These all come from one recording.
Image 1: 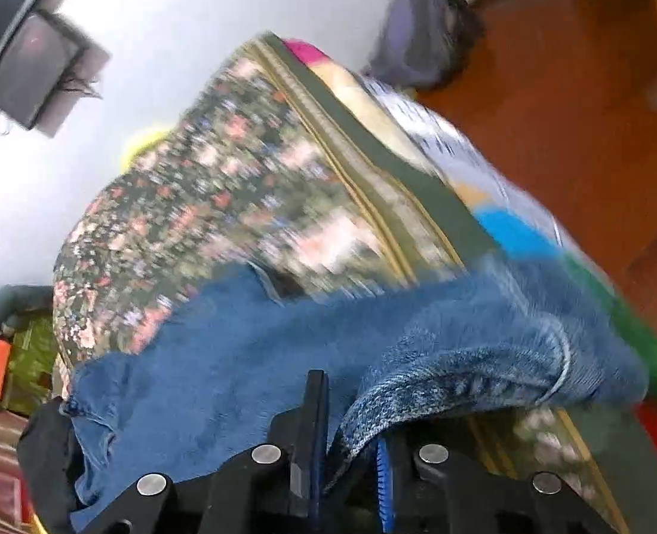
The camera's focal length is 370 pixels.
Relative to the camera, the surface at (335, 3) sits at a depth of 115.4 cm.
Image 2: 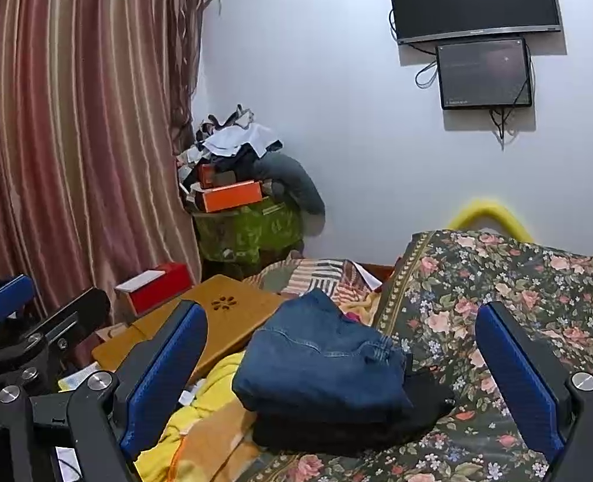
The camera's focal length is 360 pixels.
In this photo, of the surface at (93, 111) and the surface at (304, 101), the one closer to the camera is the surface at (93, 111).
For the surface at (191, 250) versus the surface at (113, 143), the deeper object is the surface at (191, 250).
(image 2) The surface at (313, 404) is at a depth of 45.9 cm.
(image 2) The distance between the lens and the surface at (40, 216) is 126.9 cm.
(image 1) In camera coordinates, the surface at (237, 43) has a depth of 116.0 cm.
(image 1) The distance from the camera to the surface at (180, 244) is 45.2 cm.
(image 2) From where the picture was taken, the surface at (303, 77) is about 175.0 cm away.
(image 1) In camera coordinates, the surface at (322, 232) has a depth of 24.7 cm.
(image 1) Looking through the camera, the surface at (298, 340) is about 17.3 cm away.
